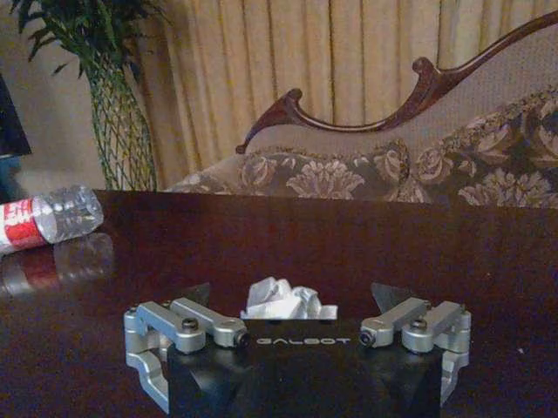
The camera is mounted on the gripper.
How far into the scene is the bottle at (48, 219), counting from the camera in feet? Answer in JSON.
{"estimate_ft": 1.3}
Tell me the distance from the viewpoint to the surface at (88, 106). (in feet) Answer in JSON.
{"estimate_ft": 8.4}
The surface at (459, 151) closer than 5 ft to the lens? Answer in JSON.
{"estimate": true}
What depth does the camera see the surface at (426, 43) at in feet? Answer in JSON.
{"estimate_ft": 5.7}
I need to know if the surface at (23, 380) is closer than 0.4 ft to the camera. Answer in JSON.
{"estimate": false}
